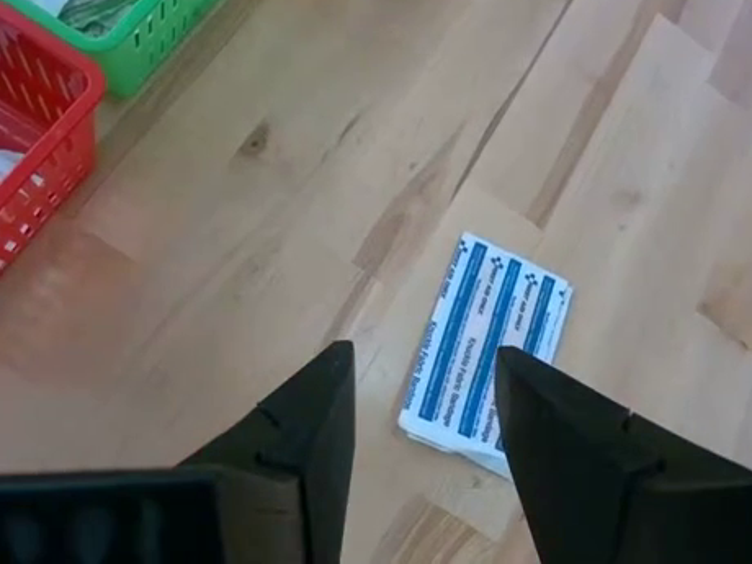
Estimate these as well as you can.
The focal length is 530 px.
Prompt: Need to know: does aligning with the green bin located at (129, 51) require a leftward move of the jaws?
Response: yep

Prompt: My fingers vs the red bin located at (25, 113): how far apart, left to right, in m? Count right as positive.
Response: -0.145

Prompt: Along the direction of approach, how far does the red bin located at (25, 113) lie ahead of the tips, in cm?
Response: 10.8

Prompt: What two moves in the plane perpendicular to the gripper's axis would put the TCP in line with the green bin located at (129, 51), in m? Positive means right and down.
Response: (-0.095, -0.066)

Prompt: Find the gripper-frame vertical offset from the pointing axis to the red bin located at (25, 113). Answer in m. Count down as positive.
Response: -0.045

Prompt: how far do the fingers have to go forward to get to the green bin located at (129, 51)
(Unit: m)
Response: 0.092

